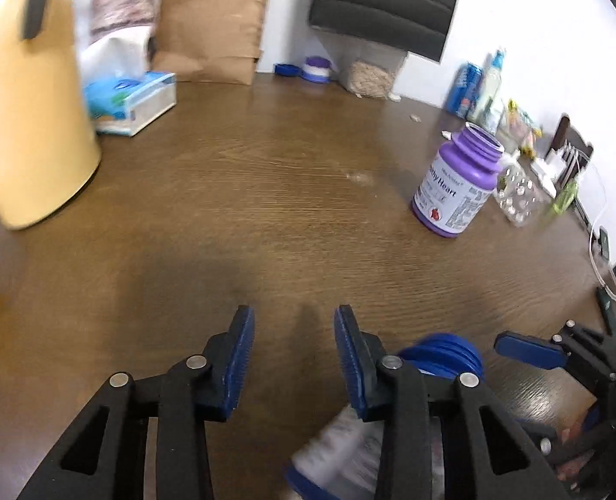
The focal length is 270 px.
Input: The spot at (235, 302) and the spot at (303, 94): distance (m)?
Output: 0.381 metres
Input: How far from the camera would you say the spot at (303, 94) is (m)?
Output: 0.393 metres
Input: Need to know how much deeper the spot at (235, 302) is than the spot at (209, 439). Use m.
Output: 0.051 metres
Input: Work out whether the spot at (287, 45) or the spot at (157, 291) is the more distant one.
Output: the spot at (287, 45)
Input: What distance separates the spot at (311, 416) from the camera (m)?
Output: 0.121 metres
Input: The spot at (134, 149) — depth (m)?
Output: 0.225 metres
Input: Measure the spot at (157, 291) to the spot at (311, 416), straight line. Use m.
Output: 0.115 metres
